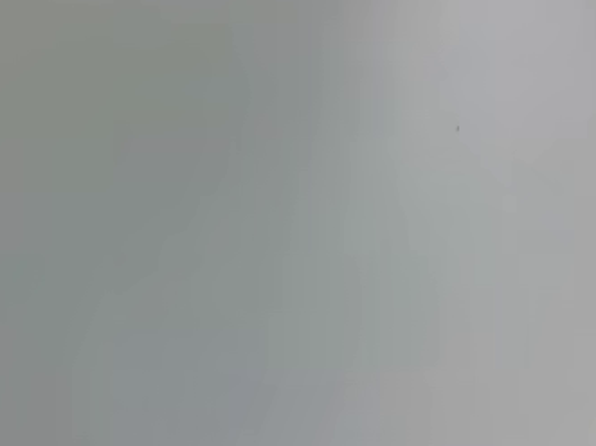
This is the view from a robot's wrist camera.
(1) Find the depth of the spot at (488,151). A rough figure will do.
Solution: 45 cm
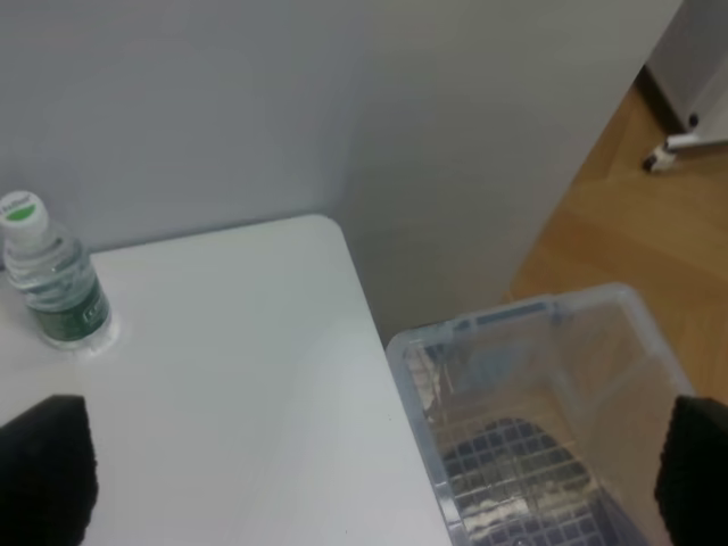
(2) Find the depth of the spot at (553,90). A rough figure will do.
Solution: 69 cm
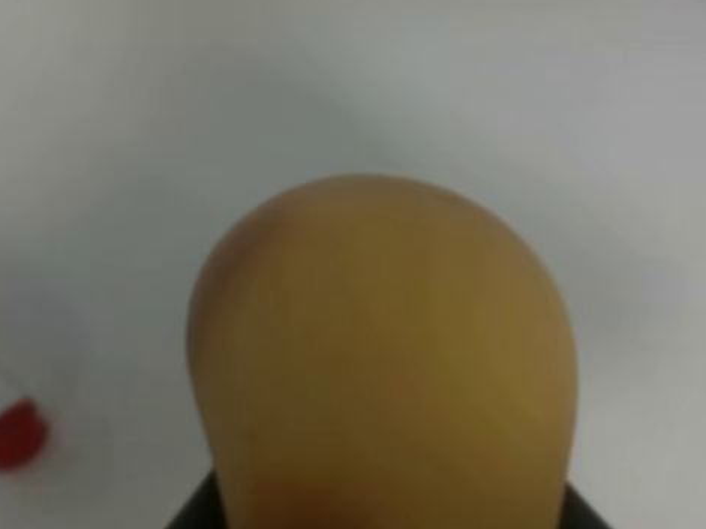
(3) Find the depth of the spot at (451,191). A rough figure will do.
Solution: 20 cm
